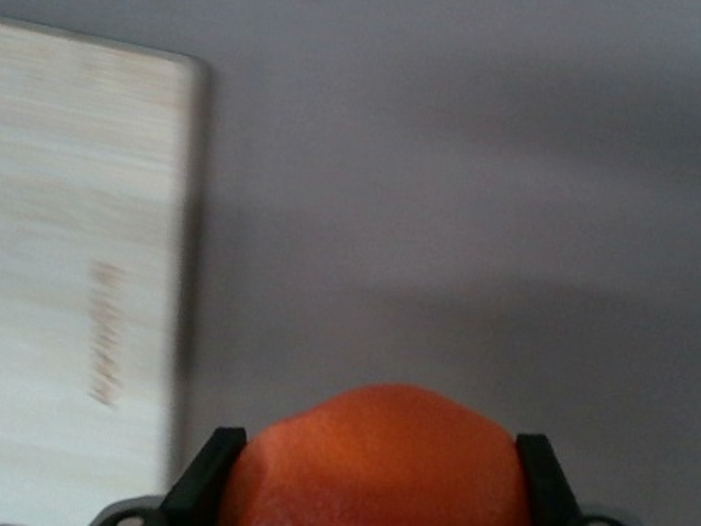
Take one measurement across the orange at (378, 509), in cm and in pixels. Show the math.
Real size ≈ 6.2 cm
Endpoints: (222, 509), (526, 509)
Apparent size = 526 - 222 = 304 px
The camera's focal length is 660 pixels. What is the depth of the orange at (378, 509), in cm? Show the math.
Distance = focal length * real size / apparent size = 660 * 6.2 / 304 = 13.5 cm
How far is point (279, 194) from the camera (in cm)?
25.7
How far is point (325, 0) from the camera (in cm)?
23.1
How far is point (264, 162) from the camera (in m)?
0.253
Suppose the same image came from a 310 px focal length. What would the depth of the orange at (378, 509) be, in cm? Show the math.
Distance = focal length * real size / apparent size = 310 * 6.2 / 304 = 6.3 cm
